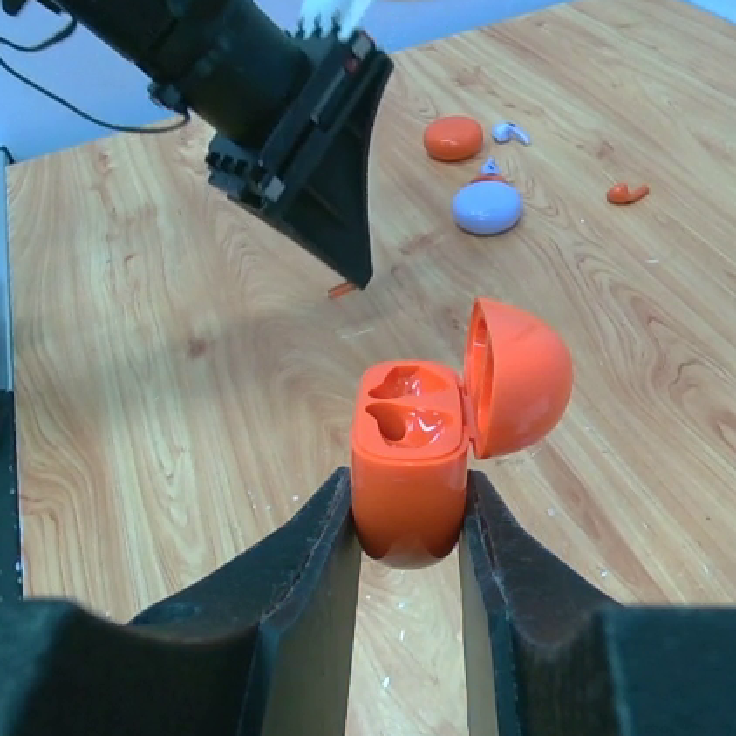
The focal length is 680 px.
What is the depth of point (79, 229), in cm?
54.4
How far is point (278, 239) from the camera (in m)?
0.507
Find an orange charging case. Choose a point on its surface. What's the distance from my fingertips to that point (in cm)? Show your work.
Where the fingertips would meet: pixel (412, 488), depth ≈ 14.9 cm
Orange charging case: pixel (421, 415), depth ≈ 12.3 cm
Ahead = object depth − fingertip depth = 12.3 − 14.9 = -2.6 cm
Right of the fingertips ≈ 0.3 cm
Down from the fingertips ≈ -1.6 cm
Distance = √(ahead² + right² + down²) = √((-2.6)² + 0.3² + (-1.6)²) = 3.1 cm
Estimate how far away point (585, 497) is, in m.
0.338
